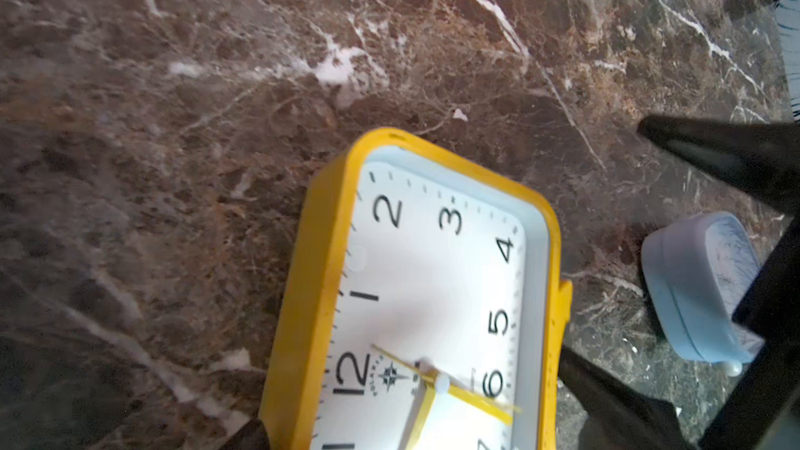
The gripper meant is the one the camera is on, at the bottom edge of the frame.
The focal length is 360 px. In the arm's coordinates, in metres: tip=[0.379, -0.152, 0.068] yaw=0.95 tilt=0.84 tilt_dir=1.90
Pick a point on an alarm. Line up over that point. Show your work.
Alarm: at (407, 407)
Spot straight below the gripper: (379, 415)
Error right in the image ~ 0.009 m
Error up in the image ~ 0.001 m
Image right, in the arm's axes = (cos(yaw), sin(yaw)) = (cos(0.95), sin(0.95)) = (0.582, 0.813)
Image up, in the arm's axes = (-sin(yaw), cos(yaw)) = (-0.813, 0.582)
Move = error right * image right + error up * image up = 0.009 * (0.582, 0.813) + 0.001 * (-0.813, 0.582) = (0.004, 0.008) m
Target = tip + move = (0.379, -0.152) + (0.004, 0.008) = (0.383, -0.144) m
Length of the move = sqrt(0.004**2 + 0.008**2) = 0.009 m
Lined up before the move (within 0.02 m)? 0.009 < 0.02, so yes
